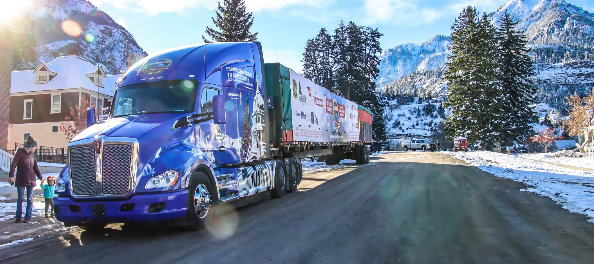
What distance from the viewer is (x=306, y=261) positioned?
4.20 m

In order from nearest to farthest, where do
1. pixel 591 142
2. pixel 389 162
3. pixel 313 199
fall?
pixel 313 199, pixel 389 162, pixel 591 142

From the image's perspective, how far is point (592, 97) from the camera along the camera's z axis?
34.4 m

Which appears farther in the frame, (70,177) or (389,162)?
(389,162)

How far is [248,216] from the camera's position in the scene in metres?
7.14

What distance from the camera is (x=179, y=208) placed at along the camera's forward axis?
17.9ft

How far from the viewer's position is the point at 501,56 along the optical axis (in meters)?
47.1

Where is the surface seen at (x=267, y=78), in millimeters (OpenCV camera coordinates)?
(-847, -1531, 10500)

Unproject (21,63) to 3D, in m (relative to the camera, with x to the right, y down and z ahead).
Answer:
(-47.05, -11.73, 62.44)

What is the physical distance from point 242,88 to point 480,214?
5445 millimetres

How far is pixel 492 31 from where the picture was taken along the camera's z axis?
1651 inches

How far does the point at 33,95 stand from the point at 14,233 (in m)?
33.4

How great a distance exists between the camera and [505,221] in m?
6.29

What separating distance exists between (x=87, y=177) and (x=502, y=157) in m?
28.5

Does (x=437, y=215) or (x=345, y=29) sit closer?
(x=437, y=215)

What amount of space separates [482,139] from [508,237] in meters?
37.5

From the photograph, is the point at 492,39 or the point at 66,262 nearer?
the point at 66,262

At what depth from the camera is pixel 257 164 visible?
344 inches

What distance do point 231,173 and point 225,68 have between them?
2179 mm

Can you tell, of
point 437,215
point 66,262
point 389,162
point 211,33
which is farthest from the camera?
point 211,33

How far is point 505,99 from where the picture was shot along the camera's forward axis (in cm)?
4475

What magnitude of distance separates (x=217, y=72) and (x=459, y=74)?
131 feet

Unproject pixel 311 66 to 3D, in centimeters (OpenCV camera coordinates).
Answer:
(220, -1027, 5709)
